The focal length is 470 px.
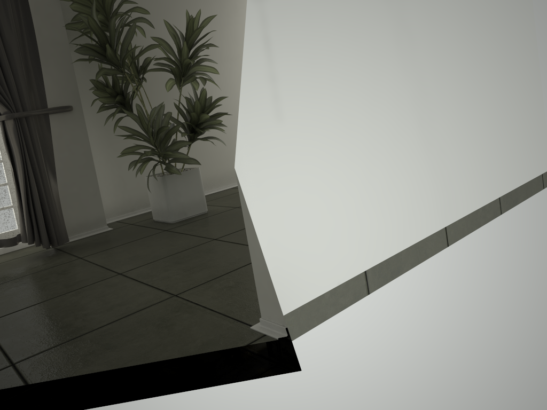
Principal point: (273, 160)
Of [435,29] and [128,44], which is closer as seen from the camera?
[435,29]

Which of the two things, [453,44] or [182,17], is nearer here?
[453,44]

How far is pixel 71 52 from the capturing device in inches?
149

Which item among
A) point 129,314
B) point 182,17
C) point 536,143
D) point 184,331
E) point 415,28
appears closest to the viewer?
point 184,331

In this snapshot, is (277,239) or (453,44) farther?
(453,44)

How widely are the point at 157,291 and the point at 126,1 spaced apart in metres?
2.35

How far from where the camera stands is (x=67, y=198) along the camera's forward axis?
136 inches

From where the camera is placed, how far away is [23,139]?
297 centimetres

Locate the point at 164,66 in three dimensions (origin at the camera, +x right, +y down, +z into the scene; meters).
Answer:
(-0.89, -0.77, 3.86)

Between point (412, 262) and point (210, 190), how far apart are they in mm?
2787

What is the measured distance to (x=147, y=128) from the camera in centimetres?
321

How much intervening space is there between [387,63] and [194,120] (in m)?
1.88

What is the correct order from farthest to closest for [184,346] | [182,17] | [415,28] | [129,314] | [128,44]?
[182,17]
[128,44]
[415,28]
[129,314]
[184,346]

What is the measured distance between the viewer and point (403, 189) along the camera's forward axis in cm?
206

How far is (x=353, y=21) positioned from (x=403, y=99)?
43 centimetres

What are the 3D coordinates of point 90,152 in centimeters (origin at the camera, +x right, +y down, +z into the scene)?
(-138, -6, 356)

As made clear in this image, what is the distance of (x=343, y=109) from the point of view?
1822 mm

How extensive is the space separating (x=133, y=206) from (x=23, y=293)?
5.75 ft

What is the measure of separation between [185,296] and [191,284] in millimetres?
124

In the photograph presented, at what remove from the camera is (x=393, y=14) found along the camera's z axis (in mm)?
2049

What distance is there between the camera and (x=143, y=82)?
418 cm

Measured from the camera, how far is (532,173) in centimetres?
294

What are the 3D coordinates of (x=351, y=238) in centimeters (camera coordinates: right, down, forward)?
(30, 30, 183)
